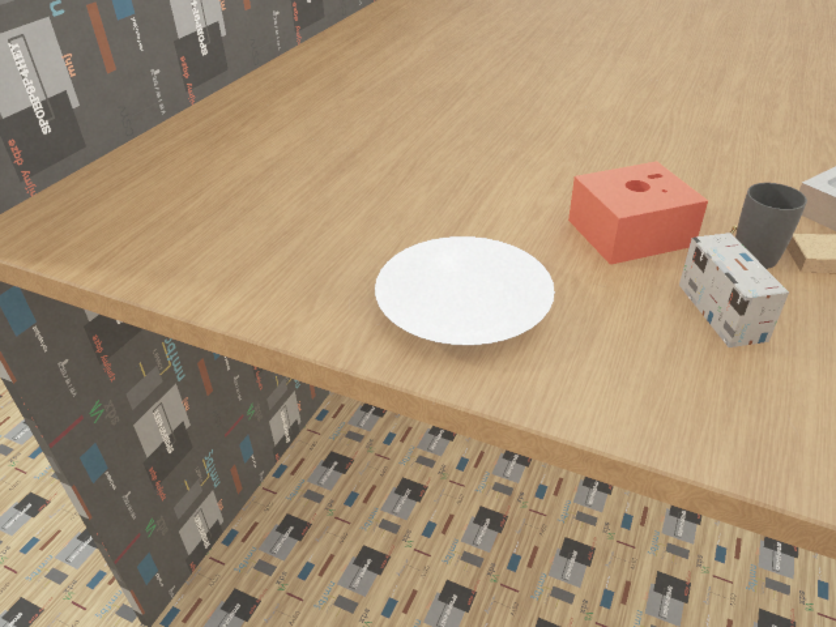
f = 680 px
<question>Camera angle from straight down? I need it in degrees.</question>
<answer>51 deg</answer>
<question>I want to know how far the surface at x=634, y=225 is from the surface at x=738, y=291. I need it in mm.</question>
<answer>121 millimetres</answer>
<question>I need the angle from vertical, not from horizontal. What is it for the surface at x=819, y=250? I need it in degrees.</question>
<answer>90 deg</answer>
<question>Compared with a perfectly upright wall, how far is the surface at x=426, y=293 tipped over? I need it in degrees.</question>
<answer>90 deg</answer>
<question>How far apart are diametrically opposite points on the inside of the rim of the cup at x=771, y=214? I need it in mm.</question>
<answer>44 millimetres</answer>
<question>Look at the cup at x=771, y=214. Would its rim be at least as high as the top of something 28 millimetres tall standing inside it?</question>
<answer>yes</answer>
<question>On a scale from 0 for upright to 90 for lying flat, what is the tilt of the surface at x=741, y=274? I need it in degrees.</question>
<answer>90 deg</answer>
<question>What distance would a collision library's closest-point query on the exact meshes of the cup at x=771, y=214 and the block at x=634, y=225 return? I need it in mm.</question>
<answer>29 millimetres</answer>
